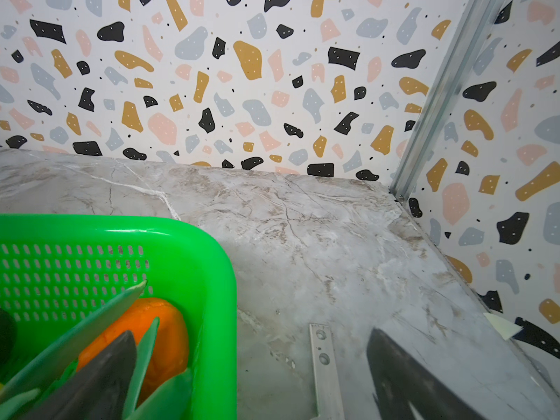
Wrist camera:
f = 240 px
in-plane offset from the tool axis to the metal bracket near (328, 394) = 2 inches to the right, 4 inches down
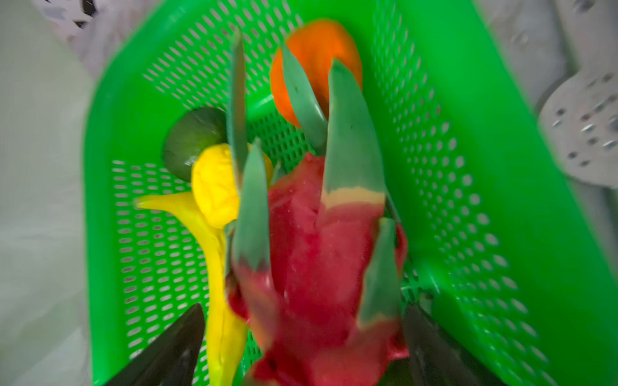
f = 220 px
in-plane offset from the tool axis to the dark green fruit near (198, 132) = 4 inches to the left, 2 inches up
